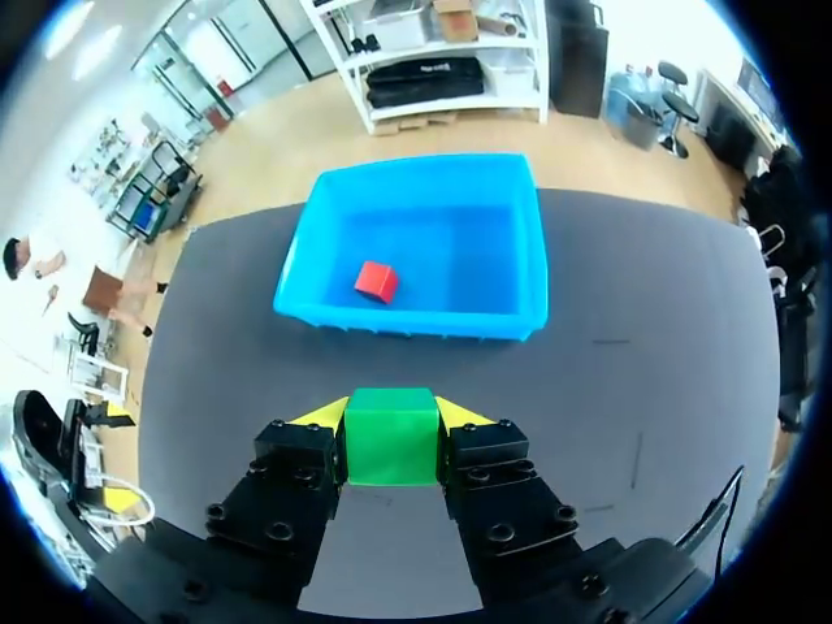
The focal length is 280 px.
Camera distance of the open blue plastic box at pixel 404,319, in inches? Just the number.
7.7
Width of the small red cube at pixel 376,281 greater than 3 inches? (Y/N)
N.
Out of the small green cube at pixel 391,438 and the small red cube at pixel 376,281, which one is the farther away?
small red cube
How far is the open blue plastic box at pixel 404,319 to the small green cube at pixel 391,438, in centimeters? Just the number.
11.2
